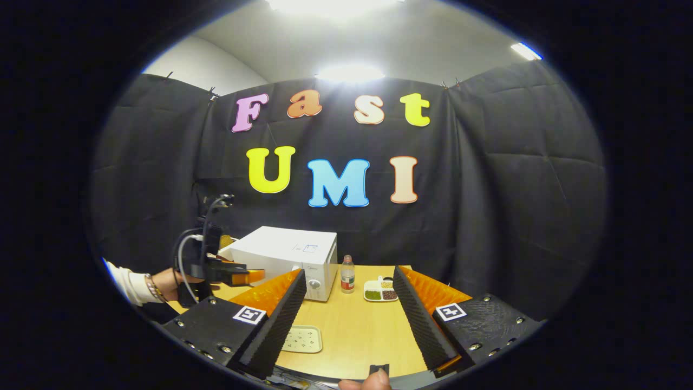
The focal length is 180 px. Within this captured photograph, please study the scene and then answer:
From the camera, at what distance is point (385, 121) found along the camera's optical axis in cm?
95.0

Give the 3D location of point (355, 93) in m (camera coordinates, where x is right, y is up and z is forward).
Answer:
(0.054, 0.789, 0.961)

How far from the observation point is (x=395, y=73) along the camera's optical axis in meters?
2.249

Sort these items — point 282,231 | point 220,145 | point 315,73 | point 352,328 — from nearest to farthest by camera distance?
point 352,328 → point 282,231 → point 220,145 → point 315,73

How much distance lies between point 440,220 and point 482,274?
443 millimetres

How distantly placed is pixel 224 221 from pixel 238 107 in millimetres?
982

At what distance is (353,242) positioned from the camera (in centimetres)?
99.0

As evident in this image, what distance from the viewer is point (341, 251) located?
99.9 cm

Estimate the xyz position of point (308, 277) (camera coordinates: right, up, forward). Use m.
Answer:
(-0.137, -0.315, 0.546)

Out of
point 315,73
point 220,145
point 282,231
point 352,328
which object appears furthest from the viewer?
point 315,73

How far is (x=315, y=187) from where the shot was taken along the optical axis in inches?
39.28

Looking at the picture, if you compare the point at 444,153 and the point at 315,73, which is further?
the point at 315,73

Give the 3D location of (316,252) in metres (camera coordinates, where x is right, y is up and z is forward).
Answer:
(-0.112, -0.220, 0.599)

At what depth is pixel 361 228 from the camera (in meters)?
0.983

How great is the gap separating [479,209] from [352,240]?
72.2 cm

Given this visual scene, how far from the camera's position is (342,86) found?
0.968 meters

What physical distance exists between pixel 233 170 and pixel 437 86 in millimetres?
1625

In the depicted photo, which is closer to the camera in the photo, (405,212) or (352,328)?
(352,328)

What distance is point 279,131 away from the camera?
0.999m

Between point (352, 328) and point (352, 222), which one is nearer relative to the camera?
point (352, 328)

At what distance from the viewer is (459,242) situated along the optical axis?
2.382 ft

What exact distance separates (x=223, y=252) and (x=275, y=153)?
0.732m

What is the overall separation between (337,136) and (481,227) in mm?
954
